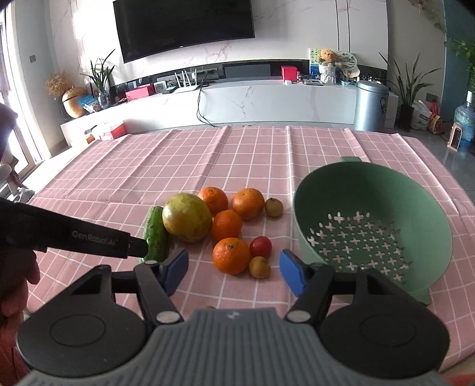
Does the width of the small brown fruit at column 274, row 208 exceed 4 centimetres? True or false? False
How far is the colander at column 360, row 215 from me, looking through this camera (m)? The depth is 0.292 metres.
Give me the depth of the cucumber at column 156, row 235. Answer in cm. The camera is 30.0 centimetres from the cucumber at column 156, row 235.
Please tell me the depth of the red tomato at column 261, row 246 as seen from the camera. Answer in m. That's 0.278 metres.
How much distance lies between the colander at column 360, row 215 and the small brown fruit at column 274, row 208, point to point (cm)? I get 13.2 centimetres.
